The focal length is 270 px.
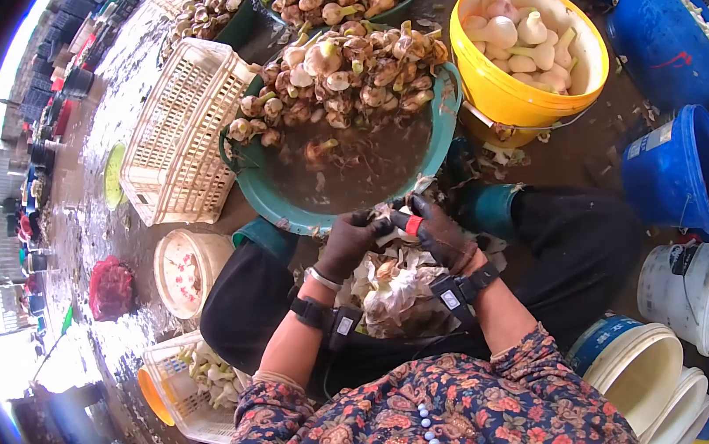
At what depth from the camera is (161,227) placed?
40.79 inches

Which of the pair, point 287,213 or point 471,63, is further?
point 287,213

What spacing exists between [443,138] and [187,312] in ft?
2.773

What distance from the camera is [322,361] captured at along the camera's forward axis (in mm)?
370

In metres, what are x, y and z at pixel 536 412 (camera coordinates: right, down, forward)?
(0.143, 0.154, 0.140)

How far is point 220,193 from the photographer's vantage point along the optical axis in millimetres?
823

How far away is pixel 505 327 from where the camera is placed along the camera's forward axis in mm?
298

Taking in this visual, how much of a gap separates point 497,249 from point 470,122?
0.345 meters

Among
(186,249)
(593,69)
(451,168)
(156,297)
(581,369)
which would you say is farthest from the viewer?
(156,297)

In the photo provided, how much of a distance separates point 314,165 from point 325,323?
42.2 centimetres

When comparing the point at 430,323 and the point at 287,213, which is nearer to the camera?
the point at 430,323

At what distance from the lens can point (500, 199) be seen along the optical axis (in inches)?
17.21

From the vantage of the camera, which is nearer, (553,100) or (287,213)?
(553,100)

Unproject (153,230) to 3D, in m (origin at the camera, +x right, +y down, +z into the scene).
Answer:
(-0.972, 0.027, 1.043)

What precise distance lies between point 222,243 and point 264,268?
31.9 centimetres

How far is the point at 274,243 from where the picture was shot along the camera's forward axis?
57.0 centimetres

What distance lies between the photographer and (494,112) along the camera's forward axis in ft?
1.528

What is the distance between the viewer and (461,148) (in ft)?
1.987

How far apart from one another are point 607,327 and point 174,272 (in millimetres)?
1210

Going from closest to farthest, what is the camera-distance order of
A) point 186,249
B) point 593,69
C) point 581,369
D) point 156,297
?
point 593,69
point 581,369
point 186,249
point 156,297

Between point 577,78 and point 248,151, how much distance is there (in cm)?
81.5

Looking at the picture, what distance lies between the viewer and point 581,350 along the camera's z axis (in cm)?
39.0

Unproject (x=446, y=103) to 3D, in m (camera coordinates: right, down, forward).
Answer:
(0.193, -0.259, 0.523)
